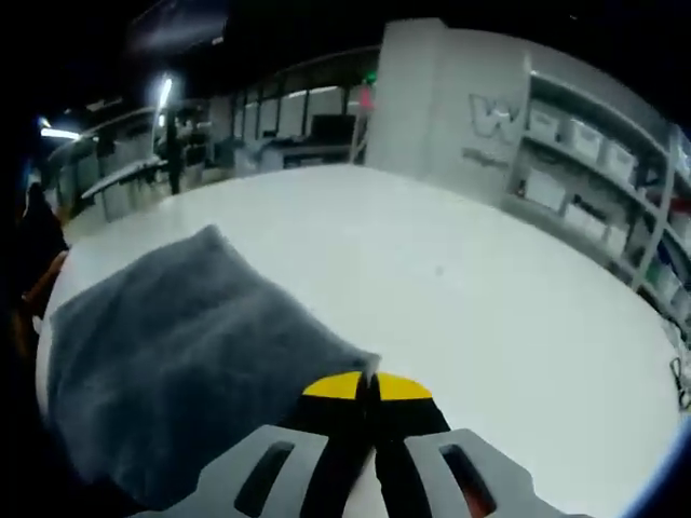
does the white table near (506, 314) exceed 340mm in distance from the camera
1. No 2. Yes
1
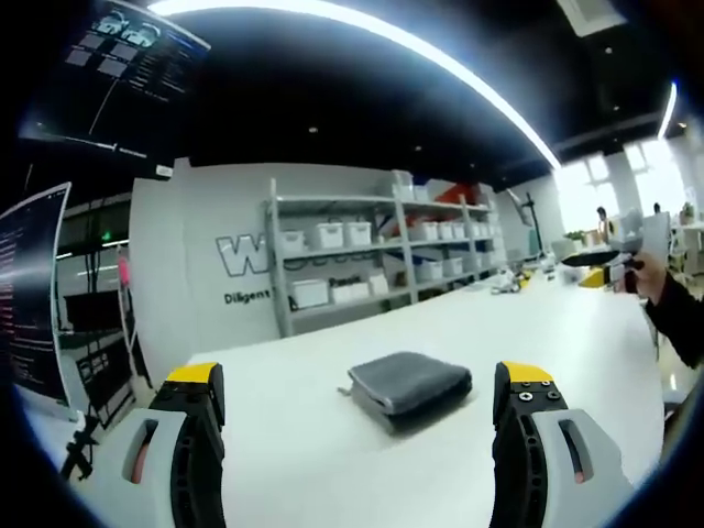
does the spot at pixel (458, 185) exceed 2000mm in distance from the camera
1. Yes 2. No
1
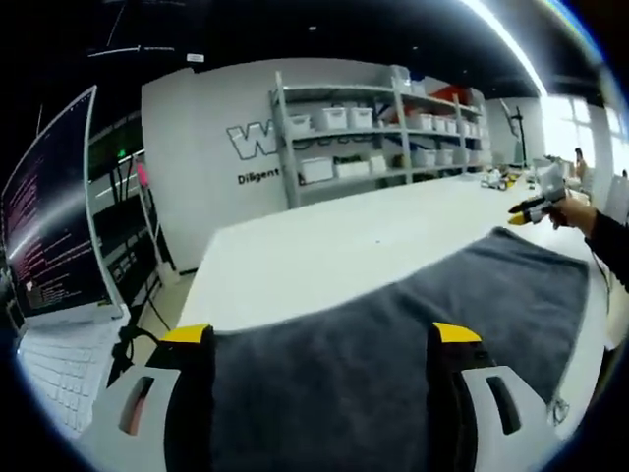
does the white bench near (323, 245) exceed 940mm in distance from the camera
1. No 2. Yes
1
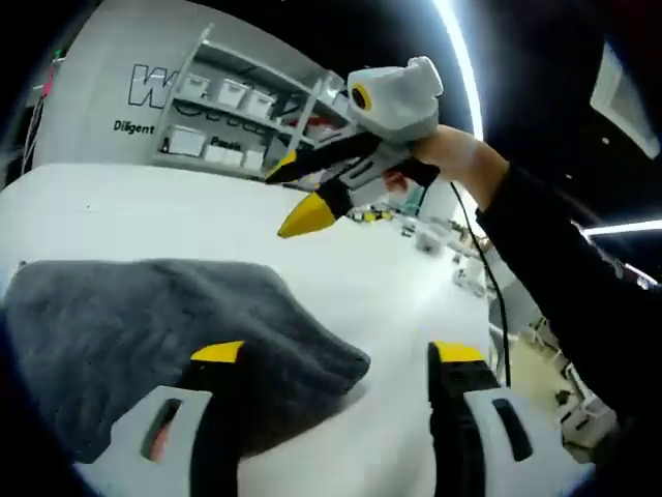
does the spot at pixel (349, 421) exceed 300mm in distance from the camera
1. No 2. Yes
1
